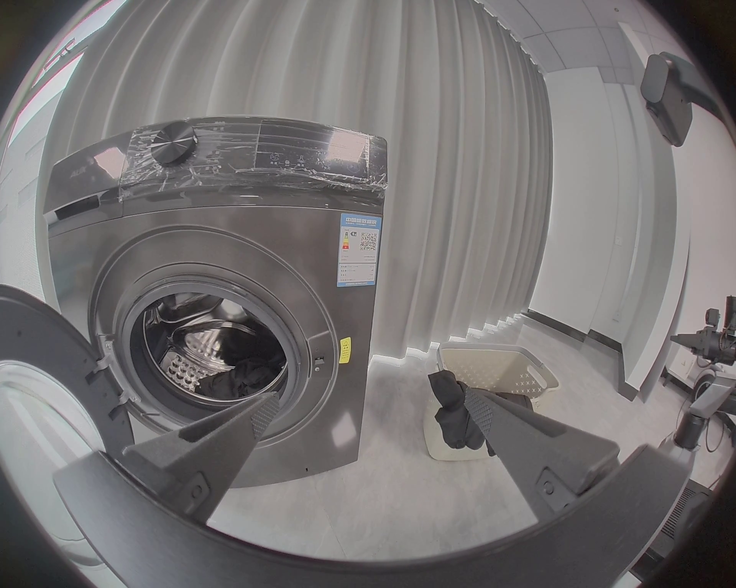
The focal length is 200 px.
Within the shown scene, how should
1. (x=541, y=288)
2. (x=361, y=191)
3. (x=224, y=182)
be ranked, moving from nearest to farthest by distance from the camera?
(x=224, y=182) < (x=361, y=191) < (x=541, y=288)

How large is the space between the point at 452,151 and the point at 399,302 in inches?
31.22

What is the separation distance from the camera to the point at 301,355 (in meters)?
0.324

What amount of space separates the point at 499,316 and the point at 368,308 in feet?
5.391

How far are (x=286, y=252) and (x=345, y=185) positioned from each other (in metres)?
0.120

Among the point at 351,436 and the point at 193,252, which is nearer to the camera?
the point at 193,252

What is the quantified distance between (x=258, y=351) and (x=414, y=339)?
836 mm

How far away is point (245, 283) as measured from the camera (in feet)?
0.824

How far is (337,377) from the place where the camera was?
0.363 m

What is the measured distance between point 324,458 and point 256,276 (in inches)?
20.23

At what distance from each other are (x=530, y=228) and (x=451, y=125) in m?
1.192

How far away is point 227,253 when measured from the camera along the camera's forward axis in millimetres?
226

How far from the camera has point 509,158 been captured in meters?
0.990

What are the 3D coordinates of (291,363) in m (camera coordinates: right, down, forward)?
(-0.129, 0.118, 0.315)

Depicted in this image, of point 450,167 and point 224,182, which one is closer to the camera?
point 224,182

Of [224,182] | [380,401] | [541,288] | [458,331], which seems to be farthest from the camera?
[541,288]

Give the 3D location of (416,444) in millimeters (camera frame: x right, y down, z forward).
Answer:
(177, 540, 597)

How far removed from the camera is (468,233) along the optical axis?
3.292ft

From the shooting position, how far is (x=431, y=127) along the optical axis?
688 millimetres

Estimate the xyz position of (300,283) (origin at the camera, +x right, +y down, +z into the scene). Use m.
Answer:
(-0.096, -0.016, 0.279)

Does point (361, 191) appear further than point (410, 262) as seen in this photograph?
No

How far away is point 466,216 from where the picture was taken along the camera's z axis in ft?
3.193

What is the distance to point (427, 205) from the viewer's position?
80.9cm
